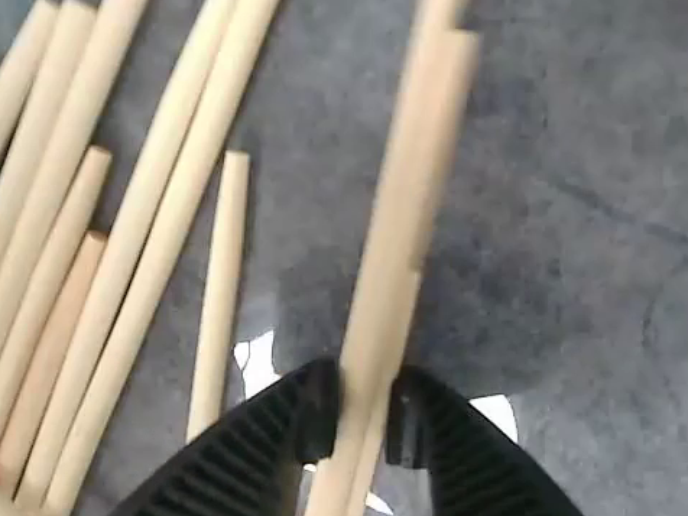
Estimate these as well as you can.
The distance from the camera to point (191, 273) comes out to 4.9 inches.
Comparing point (72, 513) with point (681, 409), the nearer to the camera is point (681, 409).
Point (613, 190) appears at a camera distance of 4.1 inches.
The distance from the camera to point (516, 100) comes out to 4.1 inches.
The camera sees point (612, 416) at a depth of 4.6 inches.
